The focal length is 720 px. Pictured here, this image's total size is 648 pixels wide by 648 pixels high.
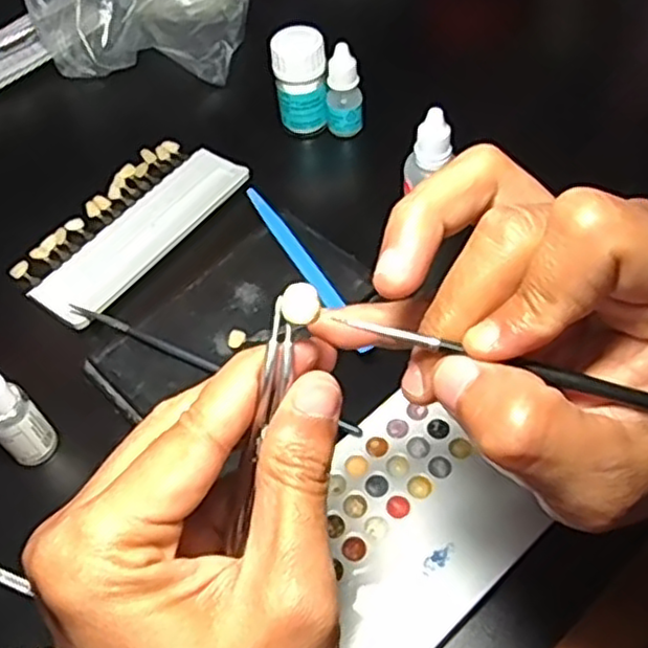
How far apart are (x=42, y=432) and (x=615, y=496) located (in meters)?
0.275

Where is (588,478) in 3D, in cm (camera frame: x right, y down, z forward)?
(6.5, 3.8, 17.9)

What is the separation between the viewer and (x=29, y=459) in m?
0.359

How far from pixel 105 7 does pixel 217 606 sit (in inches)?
18.59

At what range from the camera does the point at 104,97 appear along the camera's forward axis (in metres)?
0.564

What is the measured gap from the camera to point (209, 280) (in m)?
0.410

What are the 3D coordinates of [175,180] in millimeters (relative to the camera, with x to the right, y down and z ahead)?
(-98, -95, 472)

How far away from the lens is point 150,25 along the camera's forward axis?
527 millimetres

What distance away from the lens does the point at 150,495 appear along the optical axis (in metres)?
0.184

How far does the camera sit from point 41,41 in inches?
21.38

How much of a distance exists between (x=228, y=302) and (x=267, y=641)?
0.241m

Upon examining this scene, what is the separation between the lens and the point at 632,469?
7.20 inches

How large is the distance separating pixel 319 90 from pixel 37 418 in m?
0.268

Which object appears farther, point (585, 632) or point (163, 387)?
point (163, 387)

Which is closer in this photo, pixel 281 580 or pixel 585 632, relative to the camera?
pixel 281 580

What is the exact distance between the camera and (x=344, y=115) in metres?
0.477

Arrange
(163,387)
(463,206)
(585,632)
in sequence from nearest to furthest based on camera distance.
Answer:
(463,206) → (585,632) → (163,387)

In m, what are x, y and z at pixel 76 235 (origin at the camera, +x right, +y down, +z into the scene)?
(-0.156, -0.056, 0.451)

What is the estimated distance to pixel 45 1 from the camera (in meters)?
0.510

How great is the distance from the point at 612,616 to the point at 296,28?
366mm

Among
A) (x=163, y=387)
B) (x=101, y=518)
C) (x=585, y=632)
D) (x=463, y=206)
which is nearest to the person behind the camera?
(x=101, y=518)

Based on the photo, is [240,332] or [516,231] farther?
[240,332]

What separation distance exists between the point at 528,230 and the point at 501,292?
0.057ft
